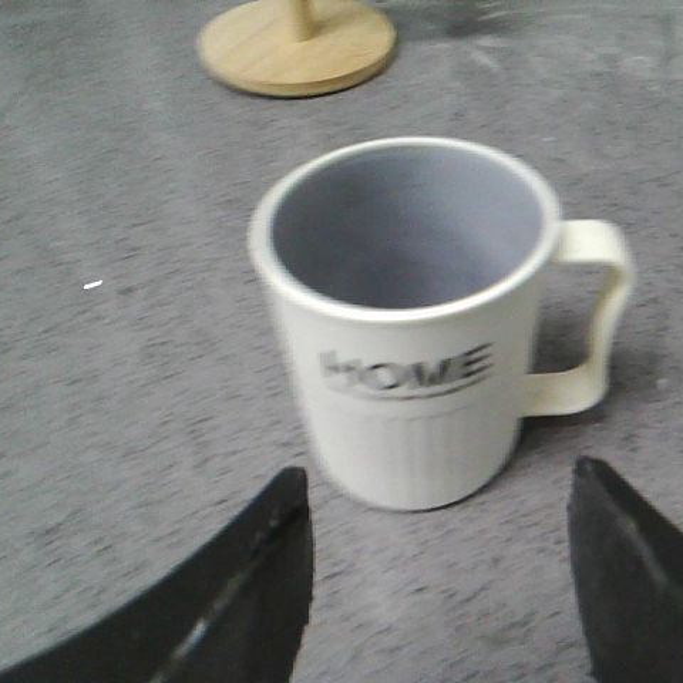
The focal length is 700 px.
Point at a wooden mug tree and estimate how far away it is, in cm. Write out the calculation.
Pixel: (283, 49)
Opposite edges: (198, 48), (392, 48)
Apparent span = 392 − 198 = 194 px
Actual span ≈ 12.6 cm
Depth = focal length × actual span / apparent span = 700 × 12.6 / 194 = 45.5 cm
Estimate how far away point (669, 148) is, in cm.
39.1
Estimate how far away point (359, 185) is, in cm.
22.3
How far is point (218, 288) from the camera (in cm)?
31.7
